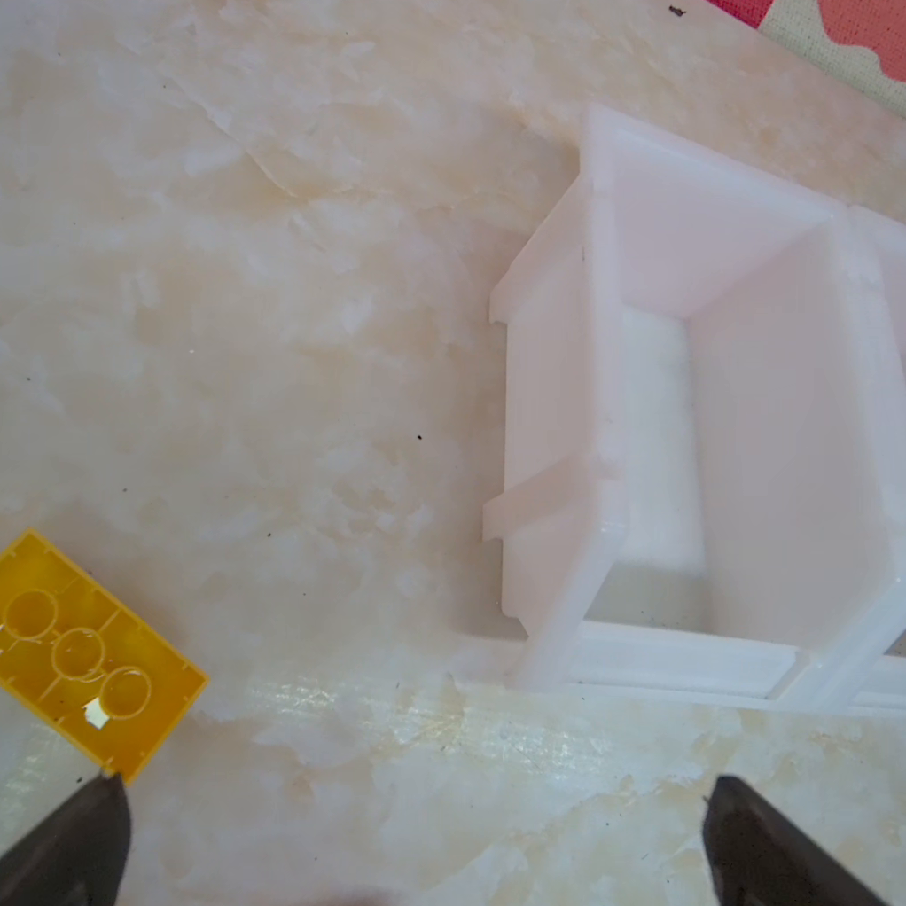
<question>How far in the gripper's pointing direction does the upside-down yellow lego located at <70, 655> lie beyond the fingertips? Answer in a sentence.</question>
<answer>Measured along the approach axis, the fingertips are short of the upside-down yellow lego located at <70, 655> by 6.4 cm.</answer>
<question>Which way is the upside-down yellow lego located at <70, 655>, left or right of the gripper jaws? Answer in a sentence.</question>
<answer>Relative to my fingers, the upside-down yellow lego located at <70, 655> is on my left.</answer>
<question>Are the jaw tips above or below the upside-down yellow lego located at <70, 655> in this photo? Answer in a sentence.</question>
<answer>In the photo, the jaw tips are below the upside-down yellow lego located at <70, 655>.</answer>
